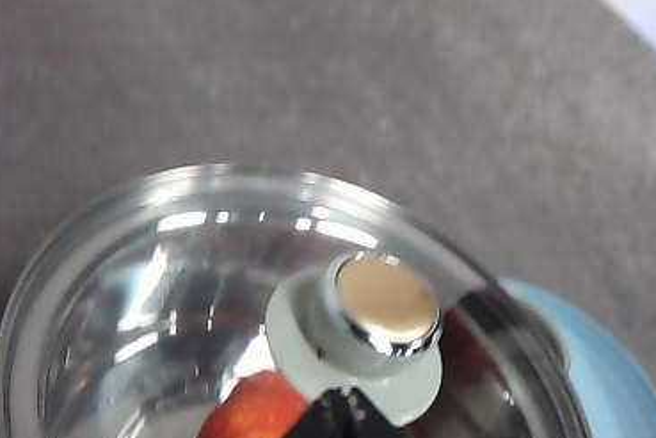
The pumpkin at column 244, row 428 on the left side of the tool? Return a boolean.
True
How much reach is still needed along the approach axis to get level with the pumpkin at column 244, row 428, in centimeters? Digits only.
17.4
Determine how far the end effector tips are from the lid at column 294, row 358. (in centimeters) Digits only.
14.2
